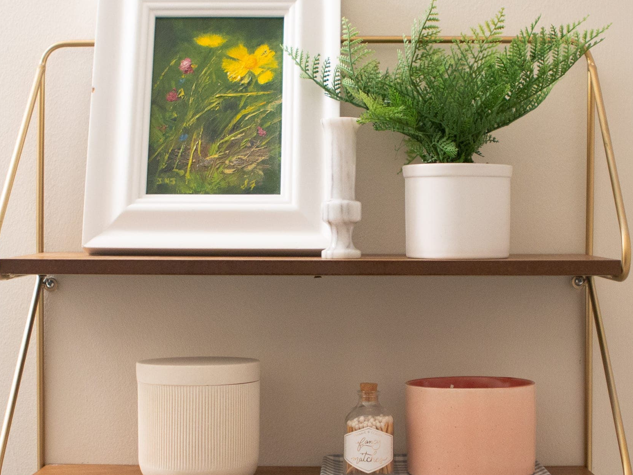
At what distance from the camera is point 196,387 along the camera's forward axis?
0.74m

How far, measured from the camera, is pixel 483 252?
0.72m

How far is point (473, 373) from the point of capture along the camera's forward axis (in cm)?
84

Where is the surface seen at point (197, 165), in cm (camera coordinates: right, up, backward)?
(-14, 8, -81)

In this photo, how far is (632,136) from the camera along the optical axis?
85 cm

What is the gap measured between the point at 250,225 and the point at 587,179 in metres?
0.40

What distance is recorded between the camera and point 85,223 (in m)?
0.79

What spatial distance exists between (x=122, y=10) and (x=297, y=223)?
330 mm

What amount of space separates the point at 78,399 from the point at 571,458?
0.60 metres

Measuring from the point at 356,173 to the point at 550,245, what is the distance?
251mm

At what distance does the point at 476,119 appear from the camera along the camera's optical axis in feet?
2.41

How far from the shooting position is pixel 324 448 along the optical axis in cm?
84

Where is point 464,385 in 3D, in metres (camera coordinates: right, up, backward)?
(0.17, -0.17, -0.81)

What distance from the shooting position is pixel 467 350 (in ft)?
2.77

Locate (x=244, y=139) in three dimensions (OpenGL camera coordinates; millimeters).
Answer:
(-84, 113, -815)

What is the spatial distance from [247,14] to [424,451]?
0.53m

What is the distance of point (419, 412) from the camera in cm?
74

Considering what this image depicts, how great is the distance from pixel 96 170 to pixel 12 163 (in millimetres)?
89
